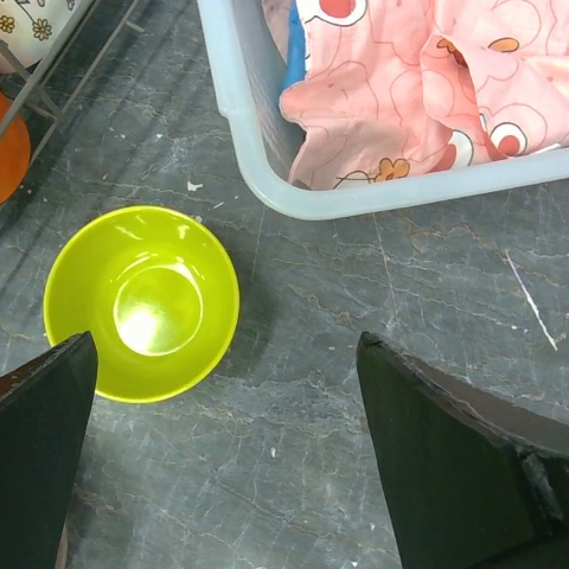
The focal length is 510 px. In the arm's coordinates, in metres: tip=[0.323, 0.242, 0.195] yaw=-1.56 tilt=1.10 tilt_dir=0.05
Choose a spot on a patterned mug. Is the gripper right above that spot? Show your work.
Patterned mug: pixel (29, 38)
Going straight down, the gripper lands at: (250, 372)
Offset right in the image ~ -0.125 m
Offset up in the image ~ 0.190 m
Image right, in the arm's axes = (cos(yaw), sin(yaw)) = (cos(-1.56), sin(-1.56)) = (0.011, -1.000)
Image up, in the arm's axes = (-sin(yaw), cos(yaw)) = (1.000, 0.011)
Move = offset right * image right + offset up * image up = -0.125 * (0.011, -1.000) + 0.190 * (1.000, 0.011) = (0.189, 0.127) m
Target = tip + move = (0.323, 0.242) + (0.189, 0.127) = (0.512, 0.369) m
Distance to move = sqrt(0.189**2 + 0.127**2) = 0.228 m
Lined up (within 0.02 m)? 0.228 >= 0.02, so no
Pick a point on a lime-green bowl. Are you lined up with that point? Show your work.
Lime-green bowl: pixel (140, 287)
Going straight down, the gripper lands at: (250, 372)
Offset right in the image ~ -0.071 m
Offset up in the image ~ 0.055 m
Image right, in the arm's axes = (cos(yaw), sin(yaw)) = (cos(-1.56), sin(-1.56)) = (0.011, -1.000)
Image up, in the arm's axes = (-sin(yaw), cos(yaw)) = (1.000, 0.011)
Move = offset right * image right + offset up * image up = -0.071 * (0.011, -1.000) + 0.055 * (1.000, 0.011) = (0.054, 0.072) m
Target = tip + move = (0.323, 0.242) + (0.054, 0.072) = (0.377, 0.314) m
Distance to move = sqrt(0.054**2 + 0.072**2) = 0.090 m
Lined up (within 0.02 m)? 0.090 >= 0.02, so no
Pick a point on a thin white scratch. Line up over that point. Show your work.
Thin white scratch: pixel (531, 302)
Going straight down, the gripper lands at: (250, 372)
Offset right in the image ~ 0.178 m
Offset up in the image ~ 0.042 m
Image right, in the arm's axes = (cos(yaw), sin(yaw)) = (cos(-1.56), sin(-1.56)) = (0.011, -1.000)
Image up, in the arm's axes = (-sin(yaw), cos(yaw)) = (1.000, 0.011)
Move = offset right * image right + offset up * image up = 0.178 * (0.011, -1.000) + 0.042 * (1.000, 0.011) = (0.044, -0.178) m
Target = tip + move = (0.323, 0.242) + (0.044, -0.178) = (0.367, 0.064) m
Distance to move = sqrt(0.044**2 + (-0.178)**2) = 0.183 m
Lined up before moving (within 0.02 m)? 0.183 >= 0.02, so no
